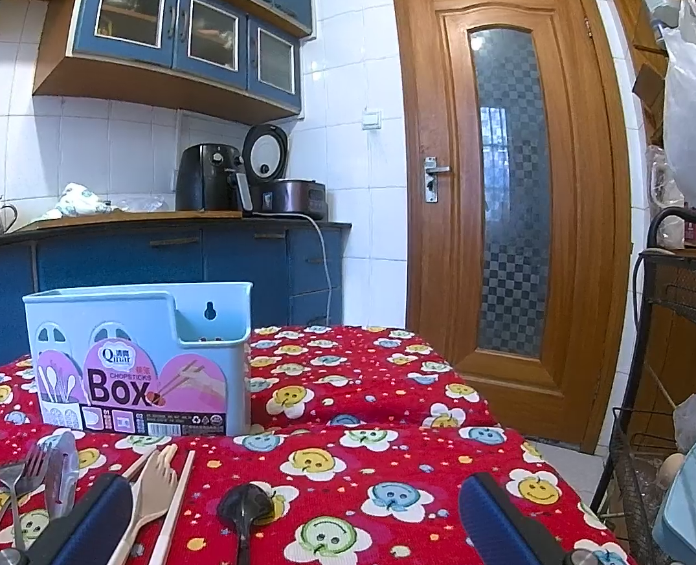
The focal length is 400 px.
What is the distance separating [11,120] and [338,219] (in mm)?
1346

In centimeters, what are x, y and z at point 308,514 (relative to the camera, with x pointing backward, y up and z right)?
(-17.4, -11.6, -1.8)

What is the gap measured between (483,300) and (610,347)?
530mm

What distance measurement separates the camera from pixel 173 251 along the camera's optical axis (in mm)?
937

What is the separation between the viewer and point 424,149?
4.861 ft

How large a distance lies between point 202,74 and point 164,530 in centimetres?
142.7

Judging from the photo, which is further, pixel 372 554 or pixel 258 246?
pixel 258 246

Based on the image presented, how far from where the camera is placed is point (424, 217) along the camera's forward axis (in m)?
1.507

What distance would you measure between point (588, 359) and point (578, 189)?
608 millimetres

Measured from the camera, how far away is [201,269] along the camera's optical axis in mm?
1027

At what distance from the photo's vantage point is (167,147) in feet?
4.741

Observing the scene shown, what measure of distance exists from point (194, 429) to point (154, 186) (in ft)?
4.609

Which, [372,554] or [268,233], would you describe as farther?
[268,233]

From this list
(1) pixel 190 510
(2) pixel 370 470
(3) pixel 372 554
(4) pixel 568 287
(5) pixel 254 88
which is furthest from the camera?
(5) pixel 254 88

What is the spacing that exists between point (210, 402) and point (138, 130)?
1.443 metres

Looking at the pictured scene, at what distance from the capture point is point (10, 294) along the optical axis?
56.5 cm

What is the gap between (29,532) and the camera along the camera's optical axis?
0.411ft

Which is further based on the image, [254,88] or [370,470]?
[254,88]

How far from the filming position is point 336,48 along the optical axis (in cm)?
162.3

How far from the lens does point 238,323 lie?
0.314 metres

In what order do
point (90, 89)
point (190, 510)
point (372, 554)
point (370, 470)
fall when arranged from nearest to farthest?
point (372, 554), point (190, 510), point (370, 470), point (90, 89)

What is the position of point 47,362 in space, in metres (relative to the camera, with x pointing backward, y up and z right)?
(-0.243, -0.052, -0.235)

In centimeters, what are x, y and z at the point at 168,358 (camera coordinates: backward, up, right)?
(-25.4, -5.0, -12.5)
